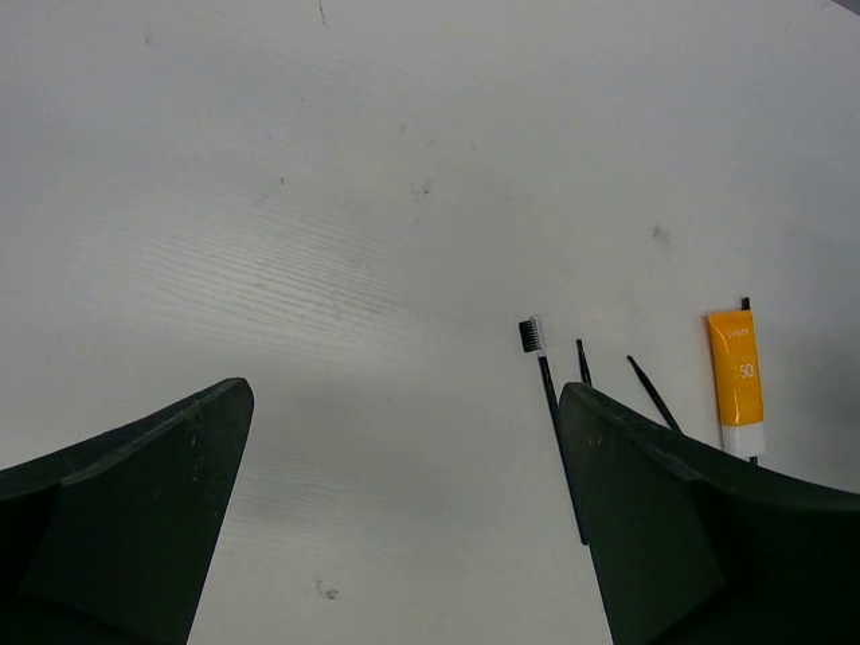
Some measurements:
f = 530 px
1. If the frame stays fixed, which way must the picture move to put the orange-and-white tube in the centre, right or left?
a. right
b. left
b. left
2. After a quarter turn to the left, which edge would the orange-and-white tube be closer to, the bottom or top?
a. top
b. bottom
a. top
